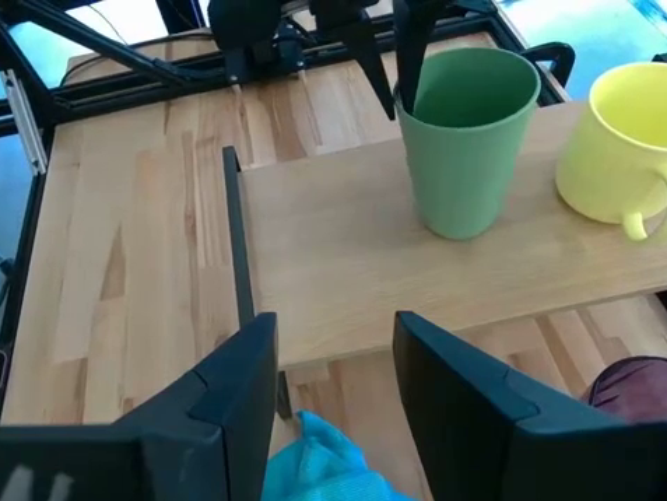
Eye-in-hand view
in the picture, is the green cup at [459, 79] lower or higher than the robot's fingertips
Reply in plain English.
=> The green cup at [459, 79] is higher in the picture.
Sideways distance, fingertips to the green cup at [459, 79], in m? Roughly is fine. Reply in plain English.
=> To line the gripper up with the green cup at [459, 79], it needs to move 0.10 m right.
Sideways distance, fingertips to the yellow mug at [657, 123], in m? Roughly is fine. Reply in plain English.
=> To line the gripper up with the yellow mug at [657, 123], it needs to move 0.26 m right.
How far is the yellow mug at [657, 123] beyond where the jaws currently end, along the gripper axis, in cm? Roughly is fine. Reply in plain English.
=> The approach depth from the fingertips to the yellow mug at [657, 123] is about 25 cm.
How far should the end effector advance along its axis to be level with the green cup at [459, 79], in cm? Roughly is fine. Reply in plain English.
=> The along-axis distance from the fingertips to the green cup at [459, 79] works out to 24 cm.
